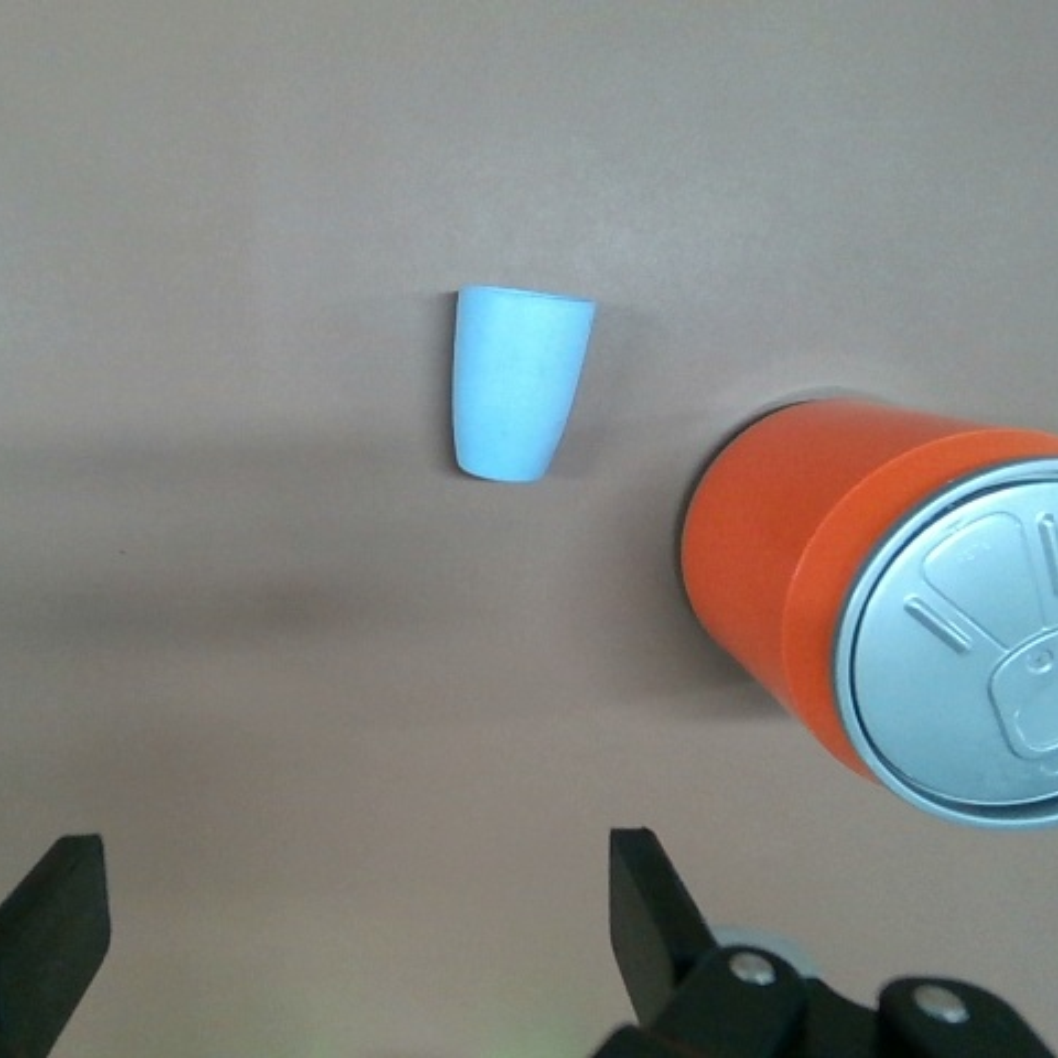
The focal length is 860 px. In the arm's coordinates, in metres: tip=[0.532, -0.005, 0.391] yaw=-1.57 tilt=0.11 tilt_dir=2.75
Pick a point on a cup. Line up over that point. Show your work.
Cup: pixel (521, 340)
Going straight down, the gripper lands at: (418, 493)
Gap right in the image ≈ 0.058 m
Gap up in the image ≈ 0.096 m
Image right, in the arm's axes = (cos(yaw), sin(yaw)) = (cos(-1.57), sin(-1.57)) = (0.001, -1.000)
Image up, in the arm's axes = (-sin(yaw), cos(yaw)) = (1.000, 0.001)
Move = gap right × image right + gap up × image up = 0.058 × (0.001, -1.000) + 0.096 × (1.000, 0.001) = (0.096, -0.058) m
New position = tip + move = (0.532, -0.005) + (0.096, -0.058) = (0.628, -0.063) m
Length of the move = √(0.096² + (-0.058)²) = 0.112 m
Lined up before the move (within 0.02 m)? 0.112 ≥ 0.02, so no
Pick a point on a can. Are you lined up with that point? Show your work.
Can: pixel (902, 567)
Going straight down, the gripper lands at: (418, 493)
Gap right in the image ≈ 0.205 m
Gap up in the image ≈ 0.003 m
Image right, in the arm's axes = (cos(yaw), sin(yaw)) = (cos(-1.57), sin(-1.57)) = (0.001, -1.000)
Image up, in the arm's axes = (-sin(yaw), cos(yaw)) = (1.000, 0.001)
Move = gap right × image right + gap up × image up = 0.205 × (0.001, -1.000) + 0.003 × (1.000, 0.001) = (0.003, -0.205) m
New position = tip + move = (0.532, -0.005) + (0.003, -0.205) = (0.535, -0.210) m
Length of the move = √(0.003² + (-0.205)²) = 0.205 m
Lined up (within 0.02 m)? 0.205 ≥ 0.02, so no
